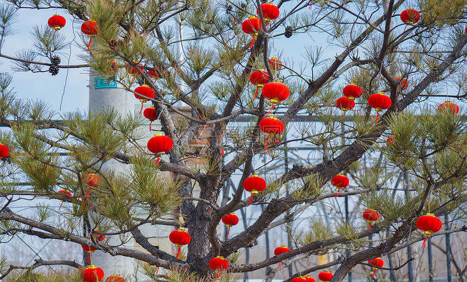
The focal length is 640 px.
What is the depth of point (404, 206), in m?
3.500
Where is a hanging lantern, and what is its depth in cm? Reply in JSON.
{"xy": [428, 225], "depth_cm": 323.1}
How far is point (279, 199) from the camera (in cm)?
366.2
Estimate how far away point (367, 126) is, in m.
3.285
